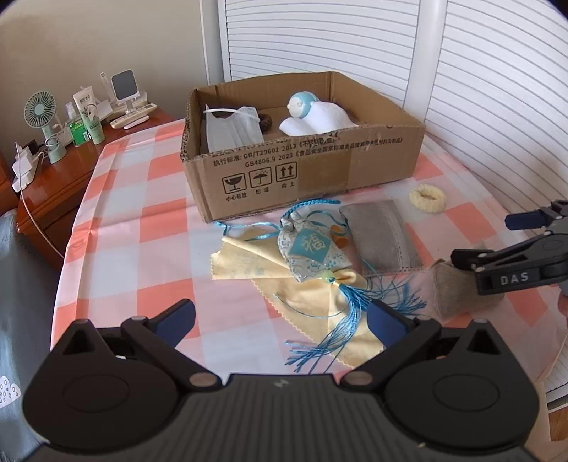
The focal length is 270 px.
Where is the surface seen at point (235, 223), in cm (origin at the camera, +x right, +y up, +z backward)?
(-4.6, 1.5, -26.3)

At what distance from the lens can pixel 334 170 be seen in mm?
254

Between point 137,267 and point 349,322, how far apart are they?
197mm

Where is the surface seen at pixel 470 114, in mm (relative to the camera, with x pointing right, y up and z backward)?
(336, 219, -341)

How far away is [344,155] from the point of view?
24.3 cm

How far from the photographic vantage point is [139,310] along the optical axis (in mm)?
200

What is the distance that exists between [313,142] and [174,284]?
17.5 cm

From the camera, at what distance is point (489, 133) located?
331 mm

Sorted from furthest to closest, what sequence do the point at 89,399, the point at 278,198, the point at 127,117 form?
the point at 127,117 → the point at 278,198 → the point at 89,399

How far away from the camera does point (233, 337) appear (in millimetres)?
188

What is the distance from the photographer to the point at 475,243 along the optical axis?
23.4cm

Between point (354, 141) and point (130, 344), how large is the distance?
0.775 feet

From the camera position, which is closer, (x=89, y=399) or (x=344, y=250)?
(x=89, y=399)

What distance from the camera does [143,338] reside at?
0.073 metres

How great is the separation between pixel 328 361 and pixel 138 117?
71.3 centimetres

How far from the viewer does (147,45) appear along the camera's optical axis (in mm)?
647

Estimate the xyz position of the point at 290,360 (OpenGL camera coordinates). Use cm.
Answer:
(0.7, -8.7, -17.5)

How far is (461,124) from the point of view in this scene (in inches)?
14.44

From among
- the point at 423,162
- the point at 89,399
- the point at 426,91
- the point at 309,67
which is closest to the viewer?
the point at 89,399

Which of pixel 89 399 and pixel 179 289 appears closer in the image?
pixel 89 399

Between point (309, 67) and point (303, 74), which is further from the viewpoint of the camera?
point (309, 67)

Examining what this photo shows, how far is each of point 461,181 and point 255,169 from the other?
0.939 ft

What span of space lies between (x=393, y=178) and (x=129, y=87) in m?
0.679
